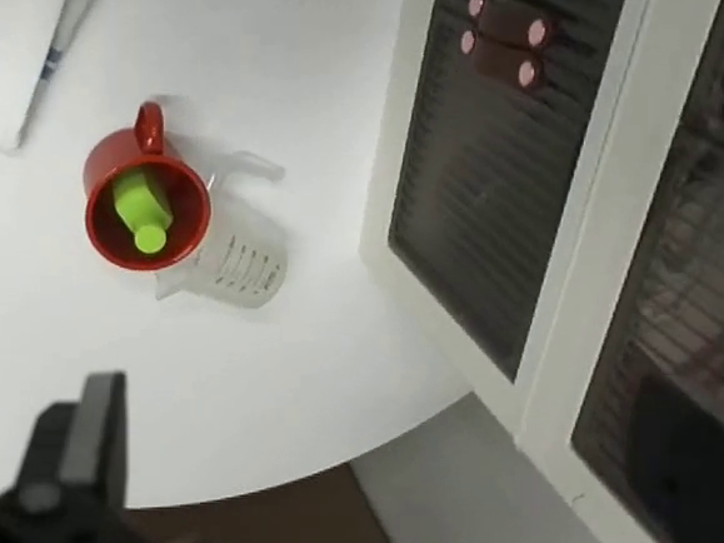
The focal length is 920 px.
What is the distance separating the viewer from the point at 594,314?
0.534 metres

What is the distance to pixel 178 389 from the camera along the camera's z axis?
81.7cm

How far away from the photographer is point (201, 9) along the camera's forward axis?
2.187 ft

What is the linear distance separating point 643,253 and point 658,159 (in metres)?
0.048

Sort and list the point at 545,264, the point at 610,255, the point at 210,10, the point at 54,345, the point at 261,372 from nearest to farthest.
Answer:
1. the point at 610,255
2. the point at 545,264
3. the point at 210,10
4. the point at 54,345
5. the point at 261,372

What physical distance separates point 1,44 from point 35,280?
19.8 centimetres

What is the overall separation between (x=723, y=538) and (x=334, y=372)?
2.434ft

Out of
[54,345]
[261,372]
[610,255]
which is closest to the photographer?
[610,255]

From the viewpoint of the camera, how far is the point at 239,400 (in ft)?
2.790

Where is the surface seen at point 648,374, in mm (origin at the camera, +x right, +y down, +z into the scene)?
(144, 53, 501)

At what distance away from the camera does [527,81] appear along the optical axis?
1.903 ft

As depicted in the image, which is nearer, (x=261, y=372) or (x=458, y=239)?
(x=458, y=239)

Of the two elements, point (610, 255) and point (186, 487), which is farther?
point (186, 487)

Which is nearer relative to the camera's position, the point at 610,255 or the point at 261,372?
the point at 610,255

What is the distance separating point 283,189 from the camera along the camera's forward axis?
76.3 cm

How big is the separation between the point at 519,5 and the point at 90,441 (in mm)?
512

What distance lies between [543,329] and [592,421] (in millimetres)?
64

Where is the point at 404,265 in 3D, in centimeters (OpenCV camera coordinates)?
(3.2, -0.4, 74.9)

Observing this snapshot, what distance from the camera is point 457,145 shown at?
0.665 metres

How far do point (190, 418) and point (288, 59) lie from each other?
1.120 feet

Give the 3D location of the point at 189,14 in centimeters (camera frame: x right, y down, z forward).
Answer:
(-12.6, -18.8, 66.4)

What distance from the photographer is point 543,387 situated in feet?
1.898

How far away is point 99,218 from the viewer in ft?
2.123
